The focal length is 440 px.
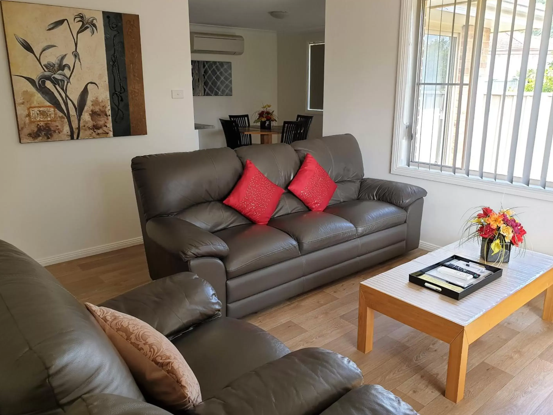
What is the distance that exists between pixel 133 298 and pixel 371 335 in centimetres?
131

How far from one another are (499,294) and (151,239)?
202 cm

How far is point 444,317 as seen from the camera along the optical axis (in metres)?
2.02

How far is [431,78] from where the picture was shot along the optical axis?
3.79m

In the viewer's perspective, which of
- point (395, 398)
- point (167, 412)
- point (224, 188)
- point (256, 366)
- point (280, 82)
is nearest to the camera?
point (167, 412)

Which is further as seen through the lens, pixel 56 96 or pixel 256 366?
pixel 56 96

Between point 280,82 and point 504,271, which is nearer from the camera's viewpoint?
point 504,271

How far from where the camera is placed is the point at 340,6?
432 centimetres

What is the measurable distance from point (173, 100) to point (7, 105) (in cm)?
136

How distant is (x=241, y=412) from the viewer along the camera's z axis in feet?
3.86

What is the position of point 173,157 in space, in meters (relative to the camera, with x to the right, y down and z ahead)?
(-0.71, -0.35, 3.02)

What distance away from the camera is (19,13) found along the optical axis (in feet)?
10.5

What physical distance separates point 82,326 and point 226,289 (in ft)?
5.28

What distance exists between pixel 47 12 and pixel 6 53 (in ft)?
1.45

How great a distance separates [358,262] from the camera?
332 centimetres

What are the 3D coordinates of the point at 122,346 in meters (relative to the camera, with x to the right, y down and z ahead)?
(-0.45, 0.40, 1.26)

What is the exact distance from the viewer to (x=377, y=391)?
1.29 meters

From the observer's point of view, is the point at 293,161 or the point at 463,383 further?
the point at 293,161

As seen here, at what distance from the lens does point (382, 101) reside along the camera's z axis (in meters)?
4.15

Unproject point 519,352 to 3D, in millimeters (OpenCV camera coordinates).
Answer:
(1348, 802, 2416)

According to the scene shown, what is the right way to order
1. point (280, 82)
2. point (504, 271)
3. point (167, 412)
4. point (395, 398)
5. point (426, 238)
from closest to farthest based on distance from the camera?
1. point (167, 412)
2. point (395, 398)
3. point (504, 271)
4. point (426, 238)
5. point (280, 82)

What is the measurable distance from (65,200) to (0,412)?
10.1 feet

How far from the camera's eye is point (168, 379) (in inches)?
46.6
